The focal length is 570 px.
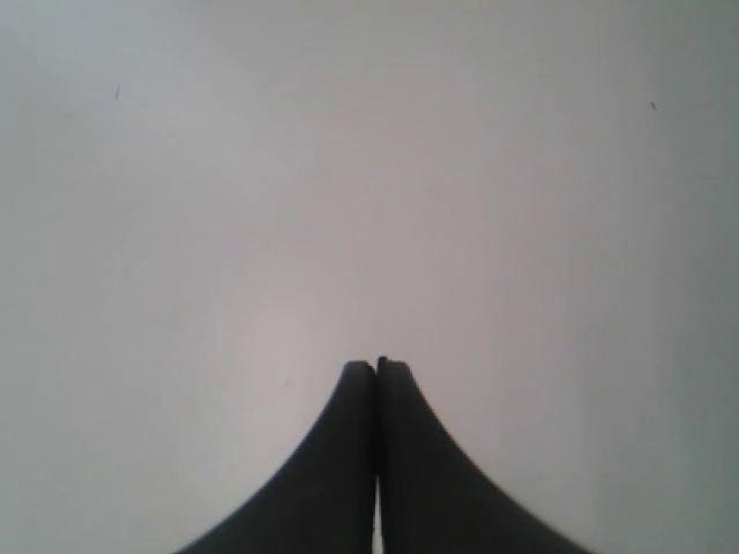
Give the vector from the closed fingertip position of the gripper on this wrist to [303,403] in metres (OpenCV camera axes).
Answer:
(-0.040, 0.059, 0.221)

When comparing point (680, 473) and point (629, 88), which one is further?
point (629, 88)

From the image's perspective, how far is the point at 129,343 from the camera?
0.371 metres

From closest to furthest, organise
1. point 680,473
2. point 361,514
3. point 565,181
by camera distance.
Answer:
point 361,514, point 680,473, point 565,181

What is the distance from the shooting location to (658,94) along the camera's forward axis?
0.371 meters

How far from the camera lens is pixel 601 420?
0.312m

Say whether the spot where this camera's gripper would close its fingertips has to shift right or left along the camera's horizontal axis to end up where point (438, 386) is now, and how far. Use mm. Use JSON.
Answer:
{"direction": "right", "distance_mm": 40}

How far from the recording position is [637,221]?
34.5 centimetres

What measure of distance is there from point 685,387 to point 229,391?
0.854 ft

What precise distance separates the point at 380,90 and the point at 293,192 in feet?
0.316

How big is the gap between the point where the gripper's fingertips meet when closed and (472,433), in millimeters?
220

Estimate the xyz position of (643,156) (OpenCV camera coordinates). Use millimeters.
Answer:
(173, -59, 358)

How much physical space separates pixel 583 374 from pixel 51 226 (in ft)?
1.212

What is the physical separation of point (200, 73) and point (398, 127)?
0.532 feet

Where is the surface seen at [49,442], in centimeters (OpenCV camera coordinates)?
(-19.8, 11.9, 35.8)

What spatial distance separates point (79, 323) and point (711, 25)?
0.465 metres

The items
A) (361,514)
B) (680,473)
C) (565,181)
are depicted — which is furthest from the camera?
(565,181)

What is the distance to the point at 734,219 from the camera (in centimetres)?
33.7

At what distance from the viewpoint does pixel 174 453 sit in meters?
0.343

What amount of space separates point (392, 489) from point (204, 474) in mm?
294

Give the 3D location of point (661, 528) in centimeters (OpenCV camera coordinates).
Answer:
(14.9, 14.1, 29.2)

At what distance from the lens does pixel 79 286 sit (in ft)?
1.283

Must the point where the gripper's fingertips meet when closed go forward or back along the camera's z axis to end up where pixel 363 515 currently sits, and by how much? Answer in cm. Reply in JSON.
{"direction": "back", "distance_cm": 5.2}

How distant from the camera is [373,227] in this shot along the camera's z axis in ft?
1.216

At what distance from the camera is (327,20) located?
43.2cm

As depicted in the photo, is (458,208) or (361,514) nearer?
(361,514)
